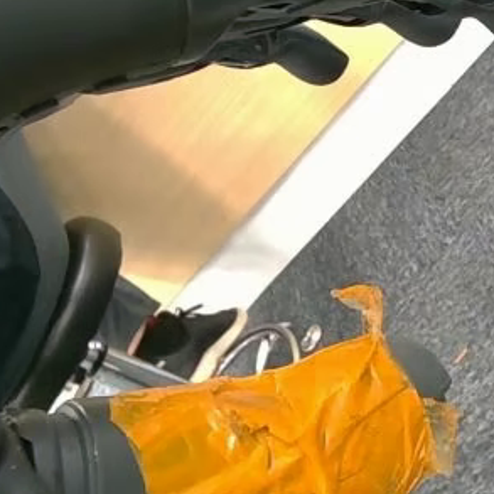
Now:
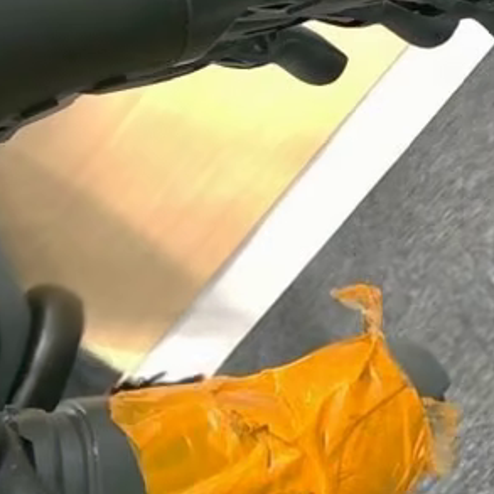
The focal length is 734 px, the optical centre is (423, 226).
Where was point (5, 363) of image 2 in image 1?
[45, 292]
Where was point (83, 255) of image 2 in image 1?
[122, 187]
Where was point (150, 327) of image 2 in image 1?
[188, 260]
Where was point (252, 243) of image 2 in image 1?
[288, 182]
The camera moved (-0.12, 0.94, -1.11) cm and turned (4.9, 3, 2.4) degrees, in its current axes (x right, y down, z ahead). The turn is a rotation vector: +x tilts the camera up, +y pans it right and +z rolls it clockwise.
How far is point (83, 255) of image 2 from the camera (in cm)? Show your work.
Match in image 1: (122, 187)
Lens distortion: small
Without the rotation = (122, 187) rotated by (-4.9, -3, -2.4) degrees = (76, 263)
Parallax in y = 263 − 255 = 8 px, too small to triangulate
Estimated depth ≈ 85.0 cm
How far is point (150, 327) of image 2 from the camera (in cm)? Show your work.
Match in image 1: (188, 260)
Lens distortion: small
Without the rotation = (188, 260) rotated by (-4.9, -3, -2.4) degrees = (146, 335)
Parallax in y = 335 − 327 = 8 px, too small to triangulate
Estimated depth ≈ 92.8 cm
